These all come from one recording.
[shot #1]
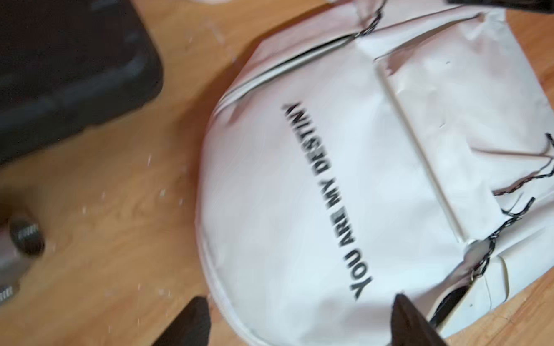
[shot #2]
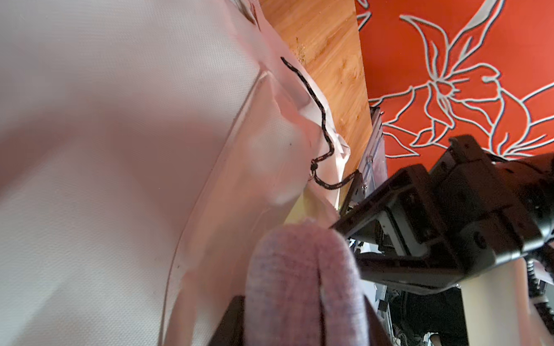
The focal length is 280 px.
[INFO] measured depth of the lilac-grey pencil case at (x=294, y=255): 82 mm
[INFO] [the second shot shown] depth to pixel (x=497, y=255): 142 mm
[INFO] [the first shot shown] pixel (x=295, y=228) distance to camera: 225 mm
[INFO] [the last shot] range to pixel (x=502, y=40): 487 mm
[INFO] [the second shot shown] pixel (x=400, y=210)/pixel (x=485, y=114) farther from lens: pixel (x=485, y=114)
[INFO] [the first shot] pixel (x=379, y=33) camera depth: 290 mm
